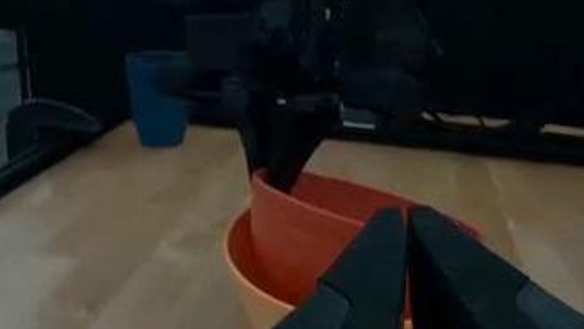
(1) What is the depth value of the spot at pixel column 169, row 205? Use inches.
Solution: 22.7 inches
(2) How much distance separates the camera from the spot at pixel column 322, row 65? Use inches.
Solution: 15.2 inches
(3) How far off is the spot at pixel column 559, row 11 from whoever took this picture? Use inches.
Solution: 43.3 inches
(4) which is deeper the spot at pixel column 381, row 196 or the spot at pixel column 133, row 56
Solution: The spot at pixel column 133, row 56
